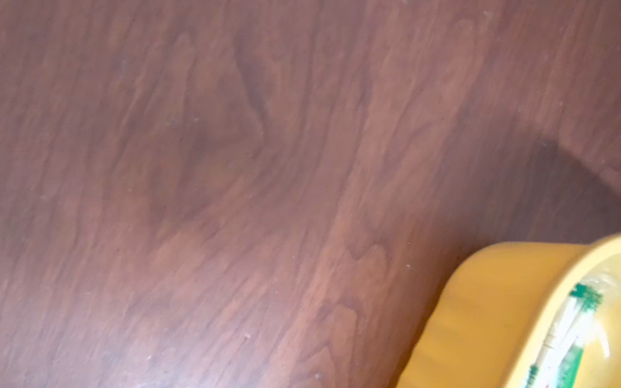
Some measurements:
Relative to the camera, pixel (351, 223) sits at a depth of 18.4 cm.
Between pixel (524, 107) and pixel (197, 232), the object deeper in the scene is pixel (524, 107).
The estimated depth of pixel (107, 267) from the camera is 14.3 cm.
